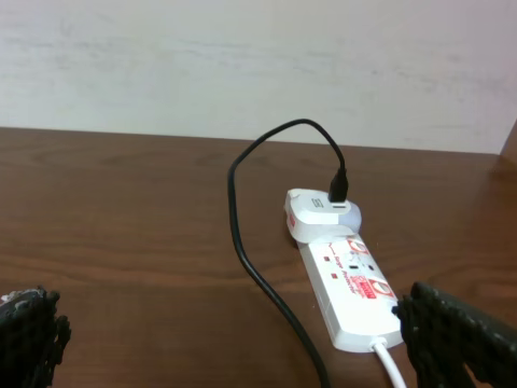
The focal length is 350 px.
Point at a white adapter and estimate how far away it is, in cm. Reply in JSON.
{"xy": [354, 292], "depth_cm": 29.6}
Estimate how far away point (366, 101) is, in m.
0.60
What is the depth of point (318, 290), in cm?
31.5
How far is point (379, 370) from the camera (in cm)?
26.1
